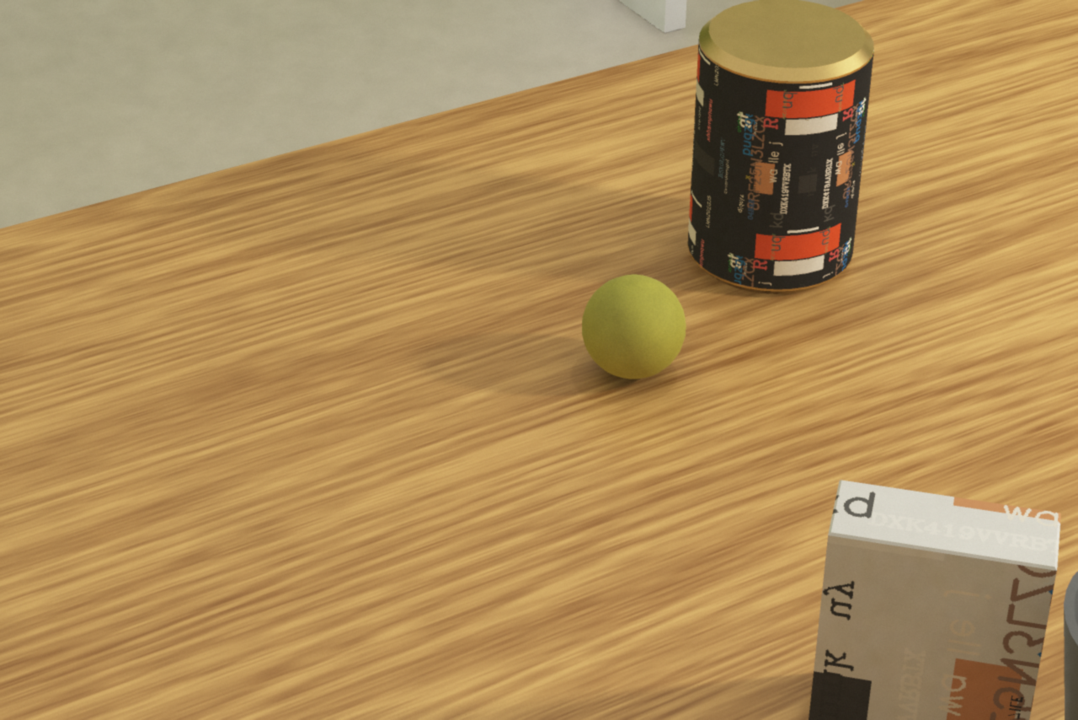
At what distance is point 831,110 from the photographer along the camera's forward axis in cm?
90.8

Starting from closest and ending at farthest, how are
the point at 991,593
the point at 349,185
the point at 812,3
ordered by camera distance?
the point at 991,593 < the point at 812,3 < the point at 349,185

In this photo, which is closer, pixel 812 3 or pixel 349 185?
pixel 812 3

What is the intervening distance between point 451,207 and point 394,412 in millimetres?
164

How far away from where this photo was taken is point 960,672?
707 millimetres

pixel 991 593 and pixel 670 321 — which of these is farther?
pixel 670 321

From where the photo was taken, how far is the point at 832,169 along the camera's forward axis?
0.93 m

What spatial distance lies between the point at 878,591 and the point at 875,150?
414 mm

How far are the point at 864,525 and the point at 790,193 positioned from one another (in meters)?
0.27

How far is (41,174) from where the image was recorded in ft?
8.49

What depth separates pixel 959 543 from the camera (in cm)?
68.4

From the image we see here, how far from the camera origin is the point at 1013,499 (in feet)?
2.76

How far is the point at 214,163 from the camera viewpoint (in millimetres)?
2612

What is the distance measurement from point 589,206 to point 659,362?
0.15m

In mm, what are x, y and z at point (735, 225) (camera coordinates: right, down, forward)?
(85, -58, 941)

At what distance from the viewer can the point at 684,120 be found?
3.579ft

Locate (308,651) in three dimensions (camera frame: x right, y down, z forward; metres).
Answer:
(-0.081, 0.102, 0.766)
